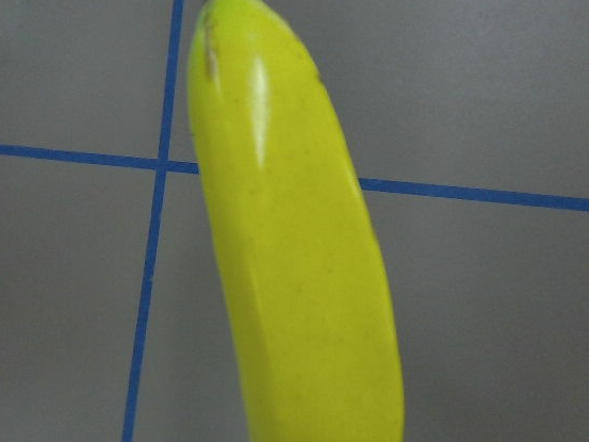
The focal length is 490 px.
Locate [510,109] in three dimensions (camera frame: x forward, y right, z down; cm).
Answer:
(40.4, 17.5, -9.0)

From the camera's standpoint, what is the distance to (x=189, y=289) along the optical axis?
0.43 metres

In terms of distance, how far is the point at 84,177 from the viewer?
0.45 m

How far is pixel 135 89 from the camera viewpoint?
1.480ft

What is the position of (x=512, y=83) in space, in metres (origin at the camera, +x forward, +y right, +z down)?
(0.405, 0.177, -0.111)

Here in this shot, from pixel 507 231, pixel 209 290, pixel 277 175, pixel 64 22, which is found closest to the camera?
pixel 277 175

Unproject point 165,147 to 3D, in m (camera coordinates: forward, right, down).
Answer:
(0.444, -0.117, -0.067)

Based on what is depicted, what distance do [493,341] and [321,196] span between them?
13.40 inches

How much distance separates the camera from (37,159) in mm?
462

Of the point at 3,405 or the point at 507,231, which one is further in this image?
the point at 3,405

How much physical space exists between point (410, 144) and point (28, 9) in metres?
0.39

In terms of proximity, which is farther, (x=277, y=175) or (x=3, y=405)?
(x=3, y=405)

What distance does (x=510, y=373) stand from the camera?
393mm

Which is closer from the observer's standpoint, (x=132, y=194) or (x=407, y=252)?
(x=407, y=252)

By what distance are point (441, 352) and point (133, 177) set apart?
30.7 centimetres

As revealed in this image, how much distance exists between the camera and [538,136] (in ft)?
1.31

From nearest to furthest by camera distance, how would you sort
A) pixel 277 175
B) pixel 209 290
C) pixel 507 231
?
pixel 277 175, pixel 507 231, pixel 209 290

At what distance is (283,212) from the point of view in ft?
0.35

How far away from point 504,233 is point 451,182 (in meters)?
0.06

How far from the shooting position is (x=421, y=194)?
0.41m

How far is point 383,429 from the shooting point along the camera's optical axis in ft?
0.36

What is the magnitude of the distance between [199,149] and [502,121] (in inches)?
13.89

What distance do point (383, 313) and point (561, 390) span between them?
350 mm
